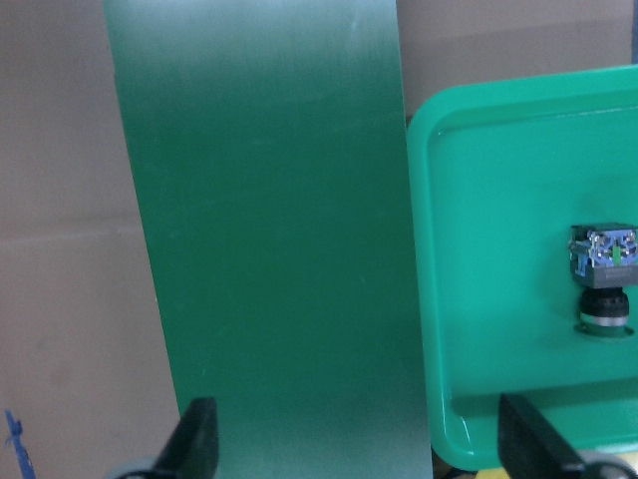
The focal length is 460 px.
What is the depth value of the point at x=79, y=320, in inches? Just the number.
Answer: 13.0
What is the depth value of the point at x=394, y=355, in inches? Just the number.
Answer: 10.2
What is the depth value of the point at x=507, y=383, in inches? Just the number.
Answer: 13.5
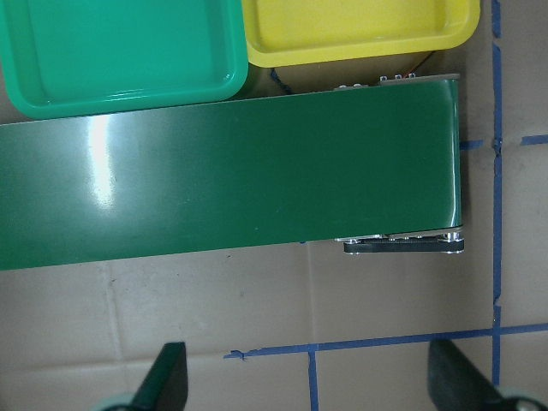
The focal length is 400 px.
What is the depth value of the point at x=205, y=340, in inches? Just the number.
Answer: 19.9
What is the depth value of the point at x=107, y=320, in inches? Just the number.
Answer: 19.7
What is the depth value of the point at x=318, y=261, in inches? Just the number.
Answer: 19.3
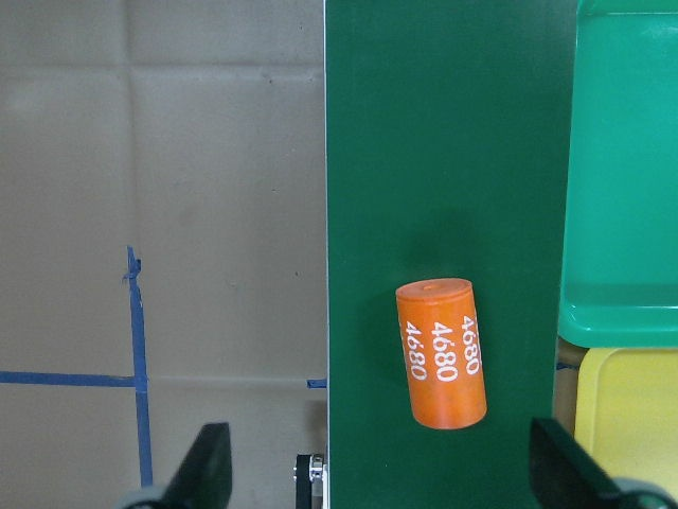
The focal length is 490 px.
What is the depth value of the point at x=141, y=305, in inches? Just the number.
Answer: 15.6
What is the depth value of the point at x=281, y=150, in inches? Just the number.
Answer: 14.7
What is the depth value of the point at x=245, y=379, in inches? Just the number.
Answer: 15.8
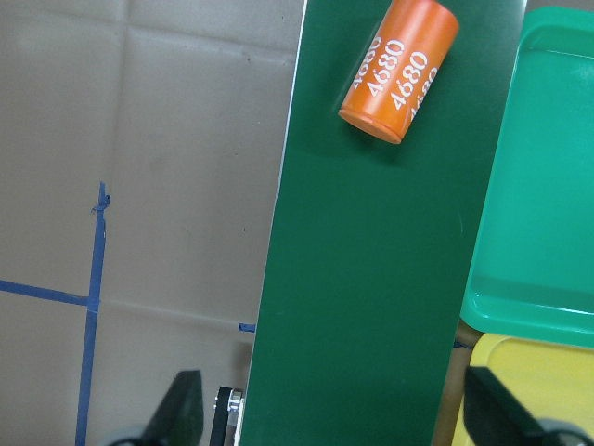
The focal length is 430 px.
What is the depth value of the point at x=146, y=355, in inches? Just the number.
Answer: 16.0
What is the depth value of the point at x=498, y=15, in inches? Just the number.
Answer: 11.3
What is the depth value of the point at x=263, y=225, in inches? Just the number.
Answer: 15.2
